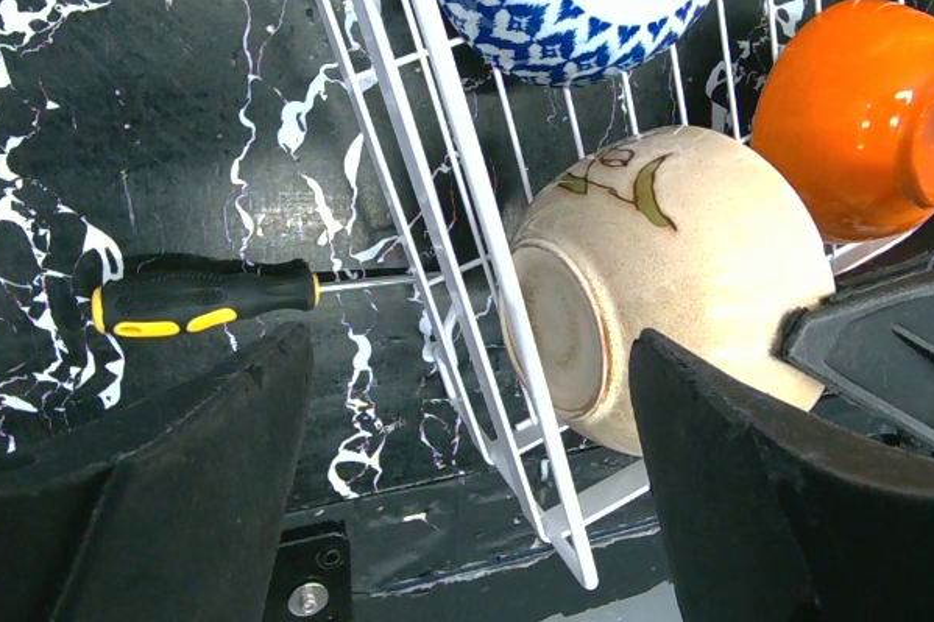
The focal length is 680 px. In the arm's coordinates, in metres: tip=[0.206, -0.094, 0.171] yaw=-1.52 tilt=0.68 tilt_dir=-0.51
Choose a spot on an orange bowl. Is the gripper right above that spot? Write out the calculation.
Orange bowl: pixel (878, 106)
Where the gripper would land: (326, 191)
Gap right in the image ≈ 0.205 m
Gap up in the image ≈ 0.037 m
Image right, in the arm's axes = (cos(yaw), sin(yaw)) = (cos(-1.52), sin(-1.52)) = (0.051, -0.999)
Image up, in the arm's axes = (-sin(yaw), cos(yaw)) = (0.999, 0.051)
Move = gap right × image right + gap up × image up = 0.205 × (0.051, -0.999) + 0.037 × (0.999, 0.051) = (0.047, -0.203) m
New position = tip + move = (0.206, -0.094) + (0.047, -0.203) = (0.253, -0.297) m
Distance to move = √(0.047² + (-0.203)²) = 0.208 m
Lined up (within 0.02 m)? 0.208 ≥ 0.02, so no
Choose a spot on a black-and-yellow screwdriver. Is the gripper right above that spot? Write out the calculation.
Black-and-yellow screwdriver: pixel (162, 303)
Where the gripper would land: (326, 191)
Gap right in the image ≈ -0.069 m
Gap up in the image ≈ -0.033 m
Image right, in the arm's axes = (cos(yaw), sin(yaw)) = (cos(-1.52), sin(-1.52)) = (0.051, -0.999)
Image up, in the arm's axes = (-sin(yaw), cos(yaw)) = (0.999, 0.051)
Move = gap right × image right + gap up × image up = -0.069 × (0.051, -0.999) + (-0.033) × (0.999, 0.051) = (-0.036, 0.067) m
New position = tip + move = (0.206, -0.094) + (-0.036, 0.067) = (0.170, -0.027) m
Distance to move = √((-0.036)² + 0.067²) = 0.076 m
Lined up (within 0.02 m)? 0.076 ≥ 0.02, so no
